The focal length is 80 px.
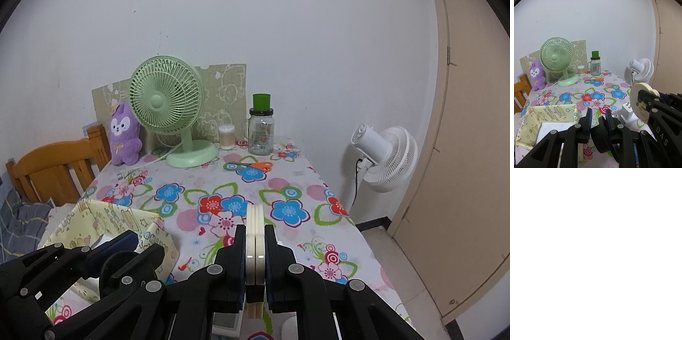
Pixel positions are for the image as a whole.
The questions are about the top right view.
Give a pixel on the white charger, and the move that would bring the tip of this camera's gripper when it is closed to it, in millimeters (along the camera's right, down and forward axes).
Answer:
[626, 110], offset (91, 35, 98)

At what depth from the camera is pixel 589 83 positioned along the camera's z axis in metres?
0.51

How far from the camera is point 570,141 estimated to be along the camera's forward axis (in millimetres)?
50

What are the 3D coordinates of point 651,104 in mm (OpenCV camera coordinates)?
(69, 25, 83)

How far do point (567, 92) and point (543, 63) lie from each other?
0.775 ft

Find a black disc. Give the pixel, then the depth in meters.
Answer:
(601,135), 0.078 meters

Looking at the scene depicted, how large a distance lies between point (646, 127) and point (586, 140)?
273 mm

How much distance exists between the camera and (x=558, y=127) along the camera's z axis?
0.23m

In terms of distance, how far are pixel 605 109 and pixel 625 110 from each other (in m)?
0.11

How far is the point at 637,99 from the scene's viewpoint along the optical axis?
14.7 centimetres

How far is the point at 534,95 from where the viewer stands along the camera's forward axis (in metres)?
0.42

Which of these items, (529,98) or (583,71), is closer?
(529,98)

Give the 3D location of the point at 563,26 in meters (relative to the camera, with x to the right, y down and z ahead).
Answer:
(-0.259, -0.448, 0.450)

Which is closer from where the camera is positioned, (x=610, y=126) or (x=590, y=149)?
(x=610, y=126)

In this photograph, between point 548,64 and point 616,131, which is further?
point 548,64

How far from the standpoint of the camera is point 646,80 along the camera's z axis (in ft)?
2.29

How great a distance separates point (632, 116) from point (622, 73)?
2.317 feet

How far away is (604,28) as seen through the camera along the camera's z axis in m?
0.58

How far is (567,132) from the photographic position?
0.06 m
